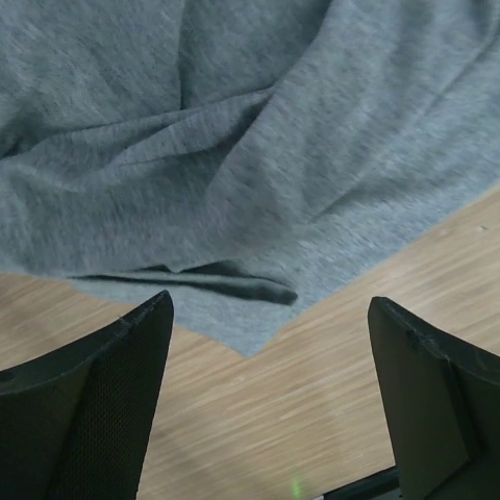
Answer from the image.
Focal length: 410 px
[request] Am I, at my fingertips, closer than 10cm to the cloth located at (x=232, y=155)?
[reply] Yes.
